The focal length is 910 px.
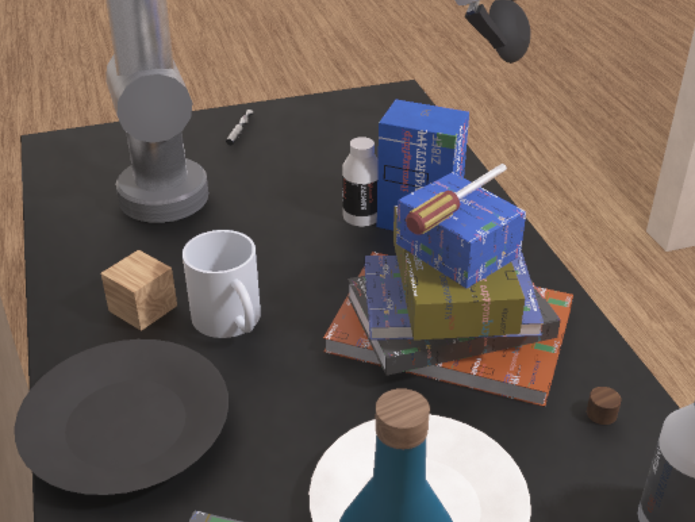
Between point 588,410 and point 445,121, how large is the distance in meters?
0.38

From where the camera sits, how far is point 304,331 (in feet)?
3.31

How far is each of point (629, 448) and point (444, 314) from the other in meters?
0.22

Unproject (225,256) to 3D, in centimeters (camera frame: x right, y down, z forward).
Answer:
(-13.8, -0.5, 102.7)

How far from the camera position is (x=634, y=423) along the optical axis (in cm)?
90.0

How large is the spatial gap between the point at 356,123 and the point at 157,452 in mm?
675

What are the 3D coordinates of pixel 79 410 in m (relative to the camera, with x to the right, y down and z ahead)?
(-0.268, 0.149, 0.911)

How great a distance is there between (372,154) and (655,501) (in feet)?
1.76

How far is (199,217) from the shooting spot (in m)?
1.19

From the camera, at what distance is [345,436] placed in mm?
861

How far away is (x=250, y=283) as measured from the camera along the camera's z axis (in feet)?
3.22

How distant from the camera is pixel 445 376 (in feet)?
3.10

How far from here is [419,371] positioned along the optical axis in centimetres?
95.2

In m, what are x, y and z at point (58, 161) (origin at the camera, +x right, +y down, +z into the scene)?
(-0.411, -0.141, 1.299)

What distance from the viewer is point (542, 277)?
108.4 centimetres

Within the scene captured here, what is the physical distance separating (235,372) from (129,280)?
0.16 meters

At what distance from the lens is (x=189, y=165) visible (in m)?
1.22

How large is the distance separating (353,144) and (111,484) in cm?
50.7
